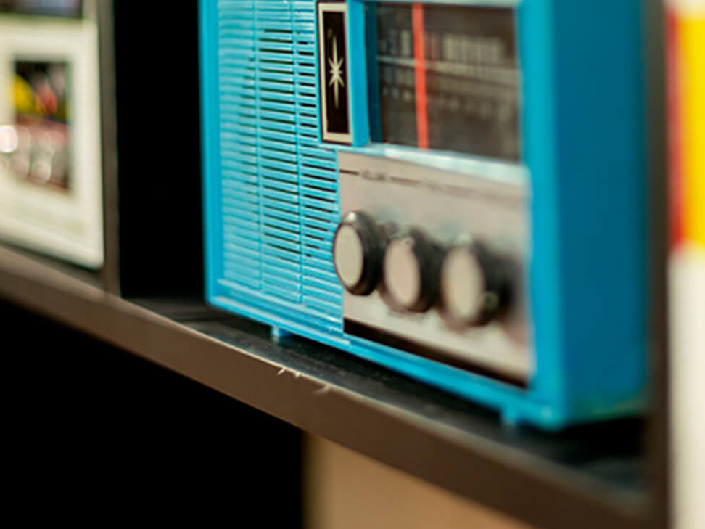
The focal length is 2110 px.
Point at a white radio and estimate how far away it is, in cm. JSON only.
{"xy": [14, 81], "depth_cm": 109.3}
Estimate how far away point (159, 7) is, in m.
0.935
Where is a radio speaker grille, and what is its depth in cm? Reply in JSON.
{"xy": [275, 128], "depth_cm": 83.8}
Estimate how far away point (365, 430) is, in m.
0.765
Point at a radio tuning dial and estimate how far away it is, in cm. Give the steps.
Pixel: (358, 252)
Endpoints: (357, 211), (360, 293)
Size in pixels = sqrt((360 - 357)**2 + (293 - 211)**2) = 82 px
Real size ~ 3.0 cm
Depth = focal length * real size / size in pixels = 2110 * 3.0 / 82 = 77.2 cm
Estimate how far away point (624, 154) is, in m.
0.689
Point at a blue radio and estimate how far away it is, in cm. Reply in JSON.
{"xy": [438, 123], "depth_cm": 74.3}
